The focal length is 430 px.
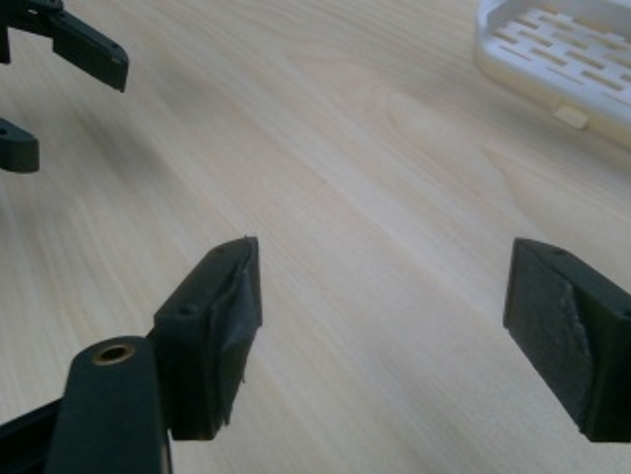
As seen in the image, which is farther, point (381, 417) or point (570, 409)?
point (381, 417)

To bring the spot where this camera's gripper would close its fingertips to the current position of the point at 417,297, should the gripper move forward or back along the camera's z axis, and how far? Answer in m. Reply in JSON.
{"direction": "forward", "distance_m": 0.069}

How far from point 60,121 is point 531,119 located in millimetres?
310

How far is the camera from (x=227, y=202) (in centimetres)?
23.6

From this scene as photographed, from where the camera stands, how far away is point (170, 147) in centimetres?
27.1

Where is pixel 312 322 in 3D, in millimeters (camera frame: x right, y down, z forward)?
(-1, 37, 186)

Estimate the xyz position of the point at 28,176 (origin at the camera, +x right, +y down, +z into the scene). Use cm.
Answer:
(-18.4, -3.9, 28.8)

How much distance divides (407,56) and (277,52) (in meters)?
0.093

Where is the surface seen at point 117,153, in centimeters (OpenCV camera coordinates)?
(-12.5, -5.3, 28.1)

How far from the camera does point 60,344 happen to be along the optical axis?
0.211 m

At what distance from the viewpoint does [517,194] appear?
0.645 ft

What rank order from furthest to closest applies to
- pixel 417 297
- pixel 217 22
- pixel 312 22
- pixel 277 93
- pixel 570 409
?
pixel 217 22
pixel 312 22
pixel 277 93
pixel 417 297
pixel 570 409

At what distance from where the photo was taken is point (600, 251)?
0.172 m

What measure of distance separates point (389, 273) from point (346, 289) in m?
0.021

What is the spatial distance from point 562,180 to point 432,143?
0.219 ft

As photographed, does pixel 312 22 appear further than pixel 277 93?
Yes

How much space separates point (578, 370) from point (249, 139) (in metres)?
0.221

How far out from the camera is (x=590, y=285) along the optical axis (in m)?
0.073

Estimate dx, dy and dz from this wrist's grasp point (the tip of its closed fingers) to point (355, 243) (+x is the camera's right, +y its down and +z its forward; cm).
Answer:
(0.3, -0.3, 9.1)

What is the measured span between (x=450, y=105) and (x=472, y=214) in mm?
76

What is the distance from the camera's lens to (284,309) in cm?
19.3

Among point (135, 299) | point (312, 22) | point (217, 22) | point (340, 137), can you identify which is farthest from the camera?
point (217, 22)

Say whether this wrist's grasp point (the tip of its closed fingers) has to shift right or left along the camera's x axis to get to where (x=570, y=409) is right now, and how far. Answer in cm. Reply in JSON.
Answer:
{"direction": "right", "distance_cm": 3.0}

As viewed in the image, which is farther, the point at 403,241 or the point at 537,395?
the point at 403,241

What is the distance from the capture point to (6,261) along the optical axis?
25.0 cm

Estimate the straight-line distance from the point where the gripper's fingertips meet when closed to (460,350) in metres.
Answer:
0.077

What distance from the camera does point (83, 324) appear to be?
0.214 meters
